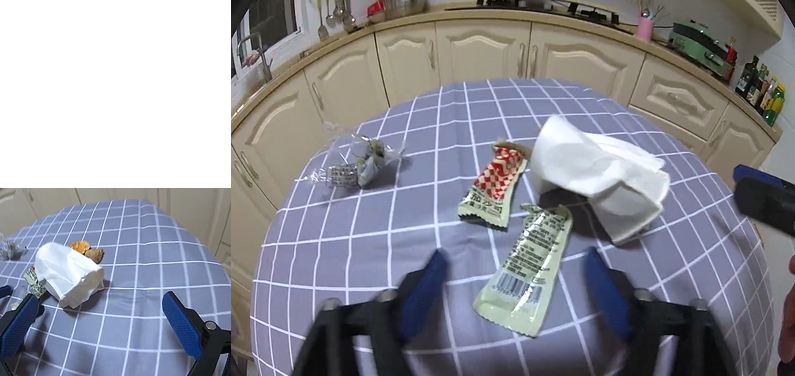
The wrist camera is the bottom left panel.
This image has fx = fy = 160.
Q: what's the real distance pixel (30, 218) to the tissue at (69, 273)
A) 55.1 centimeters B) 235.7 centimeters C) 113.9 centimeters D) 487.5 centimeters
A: C)
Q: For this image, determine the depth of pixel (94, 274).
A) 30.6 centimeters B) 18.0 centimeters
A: B)
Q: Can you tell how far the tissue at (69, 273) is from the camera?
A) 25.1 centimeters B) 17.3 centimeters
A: B)
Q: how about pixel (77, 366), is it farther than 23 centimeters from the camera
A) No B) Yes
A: A)
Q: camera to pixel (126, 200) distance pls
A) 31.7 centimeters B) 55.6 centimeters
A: A)
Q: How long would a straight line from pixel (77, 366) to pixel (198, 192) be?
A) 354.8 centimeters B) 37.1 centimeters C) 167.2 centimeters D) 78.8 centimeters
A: D)
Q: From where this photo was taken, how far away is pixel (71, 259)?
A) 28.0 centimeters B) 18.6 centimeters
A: B)
